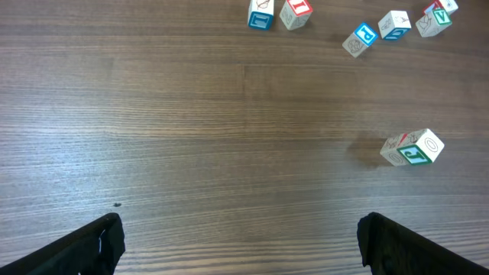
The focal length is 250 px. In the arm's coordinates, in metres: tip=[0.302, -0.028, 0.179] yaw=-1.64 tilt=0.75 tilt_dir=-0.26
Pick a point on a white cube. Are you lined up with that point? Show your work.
White cube: at (296, 12)
Spot straight below the gripper: (212, 214)
Error right in the picture ≈ 0.099 m
Error up in the picture ≈ 0.265 m
Picture right, in the arm's axes = (cos(yaw), sin(yaw)) = (cos(-1.64), sin(-1.64)) = (-0.069, -0.998)
Picture up, in the arm's axes = (-sin(yaw), cos(yaw)) = (0.998, -0.069)
Move = error right * picture right + error up * picture up = 0.099 * (-0.069, -0.998) + 0.265 * (0.998, -0.069) = (0.258, -0.117) m
New position = tip + move = (0.302, -0.028) + (0.258, -0.117) = (0.560, -0.145) m
Distance to move = sqrt(0.258^2 + (-0.117)^2) = 0.283 m
Lined up (within 0.02 m)? 0.283 >= 0.02, so no
